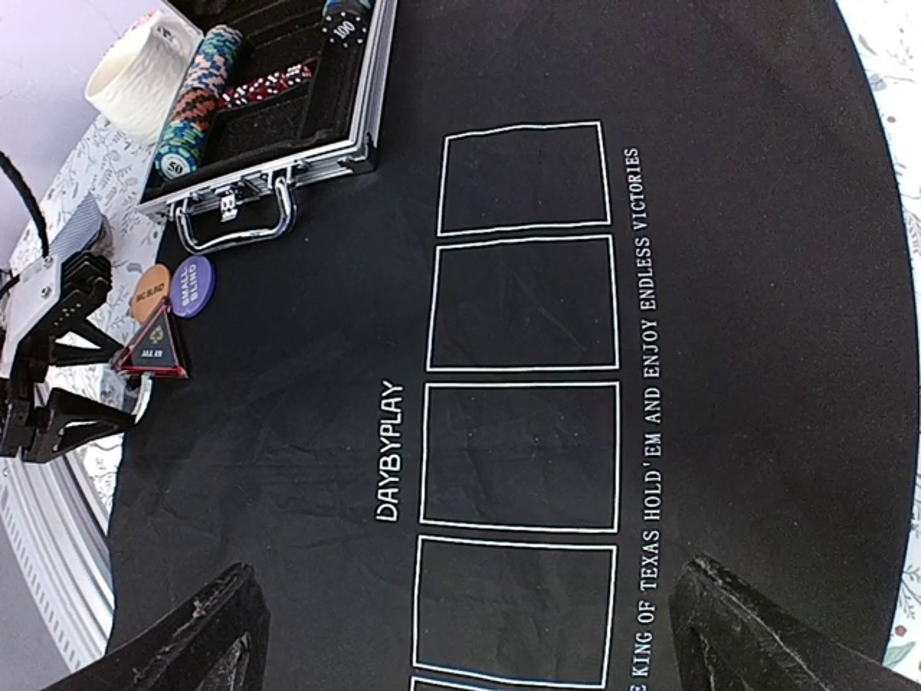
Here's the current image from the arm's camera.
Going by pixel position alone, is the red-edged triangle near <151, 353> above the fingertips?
Yes.
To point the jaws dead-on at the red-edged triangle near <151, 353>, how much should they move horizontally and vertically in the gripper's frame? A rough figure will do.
Aligning the claw with the red-edged triangle near <151, 353> in gripper coordinates takes 22 centimeters to the left and 5 centimeters down.
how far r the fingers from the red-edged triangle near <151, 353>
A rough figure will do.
The red-edged triangle near <151, 353> sits 31 centimeters from the gripper's fingertips.
